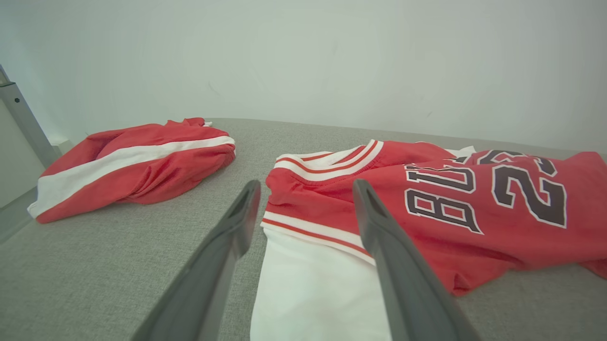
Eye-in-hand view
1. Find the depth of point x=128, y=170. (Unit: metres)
0.243 m
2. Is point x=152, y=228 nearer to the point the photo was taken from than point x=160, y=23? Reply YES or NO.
YES
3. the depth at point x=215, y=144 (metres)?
0.296 m
